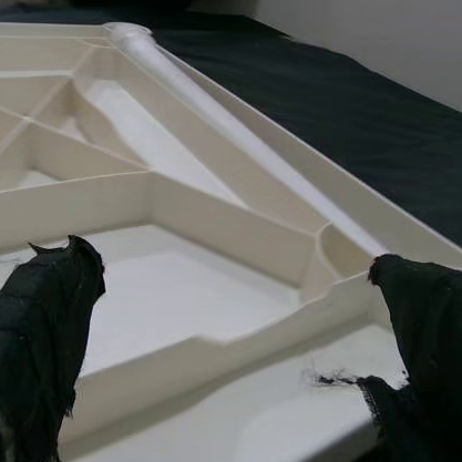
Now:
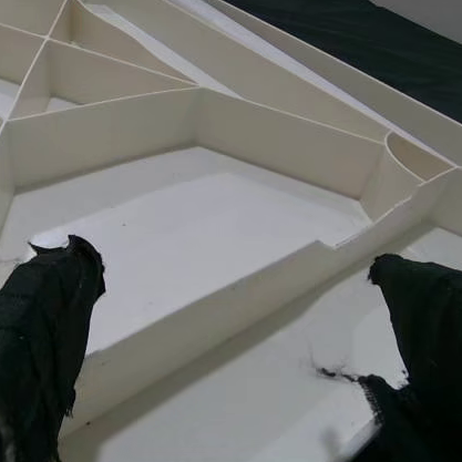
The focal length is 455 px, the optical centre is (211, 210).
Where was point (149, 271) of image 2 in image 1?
hidden
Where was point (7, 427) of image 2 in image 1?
on the gripper
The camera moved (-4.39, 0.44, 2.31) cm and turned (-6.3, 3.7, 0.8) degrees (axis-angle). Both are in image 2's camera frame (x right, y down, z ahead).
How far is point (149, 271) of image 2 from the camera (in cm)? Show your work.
Same point in image 1: hidden, so can't triangulate
Depth by eye ~ 17.8 cm
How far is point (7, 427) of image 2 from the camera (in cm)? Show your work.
Same point in image 1: it moves with the camera, so can't triangulate
Depth by eye ~ 6.2 cm
